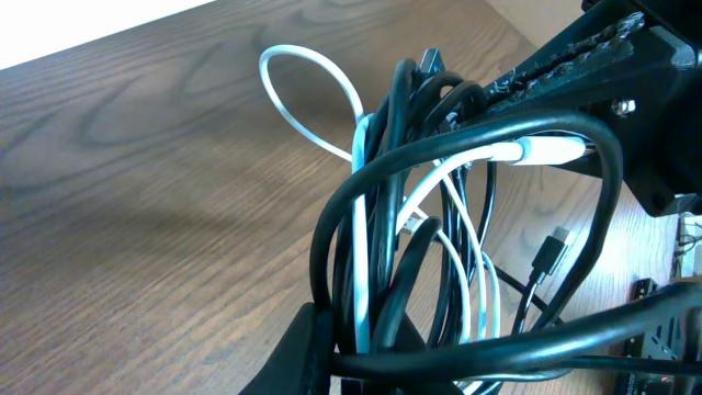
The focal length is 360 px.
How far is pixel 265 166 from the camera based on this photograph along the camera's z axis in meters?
0.41

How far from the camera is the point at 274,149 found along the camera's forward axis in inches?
16.62

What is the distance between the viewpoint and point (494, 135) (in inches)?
3.18

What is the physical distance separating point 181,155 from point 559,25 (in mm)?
785

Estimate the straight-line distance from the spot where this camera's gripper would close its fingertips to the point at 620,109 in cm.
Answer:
12.9

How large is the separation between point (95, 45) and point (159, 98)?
92mm

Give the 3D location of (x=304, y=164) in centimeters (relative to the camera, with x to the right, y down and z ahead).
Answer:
(-5.9, -4.1, 42.9)

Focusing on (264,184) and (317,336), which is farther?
(264,184)

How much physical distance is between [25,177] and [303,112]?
0.939 feet

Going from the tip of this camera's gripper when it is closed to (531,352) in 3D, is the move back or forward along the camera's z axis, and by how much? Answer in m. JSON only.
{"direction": "back", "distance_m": 0.035}

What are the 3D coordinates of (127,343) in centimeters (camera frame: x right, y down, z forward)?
(-18.6, 12.0, 29.0)

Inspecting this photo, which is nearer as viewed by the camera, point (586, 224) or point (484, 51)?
point (586, 224)

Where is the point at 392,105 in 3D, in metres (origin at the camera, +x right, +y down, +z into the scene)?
(0.011, -0.026, 0.102)

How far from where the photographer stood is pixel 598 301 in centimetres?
51.6

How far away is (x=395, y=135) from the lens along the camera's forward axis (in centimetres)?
9.7

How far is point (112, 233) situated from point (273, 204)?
15.1 cm

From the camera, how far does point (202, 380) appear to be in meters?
0.30

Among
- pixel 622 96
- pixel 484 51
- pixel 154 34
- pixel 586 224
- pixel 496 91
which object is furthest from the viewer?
pixel 484 51

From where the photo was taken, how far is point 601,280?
0.54 metres

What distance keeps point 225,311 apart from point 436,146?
1.003ft

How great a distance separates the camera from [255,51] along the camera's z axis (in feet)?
1.56

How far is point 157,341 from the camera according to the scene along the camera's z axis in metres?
0.30

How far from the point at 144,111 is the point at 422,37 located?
18.63 inches

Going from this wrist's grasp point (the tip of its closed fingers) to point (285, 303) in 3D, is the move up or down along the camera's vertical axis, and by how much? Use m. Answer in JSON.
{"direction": "down", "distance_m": 0.070}

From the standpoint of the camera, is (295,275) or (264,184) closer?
(295,275)

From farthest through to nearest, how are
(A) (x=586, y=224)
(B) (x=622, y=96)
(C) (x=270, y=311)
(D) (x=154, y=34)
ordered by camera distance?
(A) (x=586, y=224)
(D) (x=154, y=34)
(C) (x=270, y=311)
(B) (x=622, y=96)

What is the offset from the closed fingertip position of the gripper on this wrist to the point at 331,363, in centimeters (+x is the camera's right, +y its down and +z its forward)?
(-0.3, -0.3, -3.0)
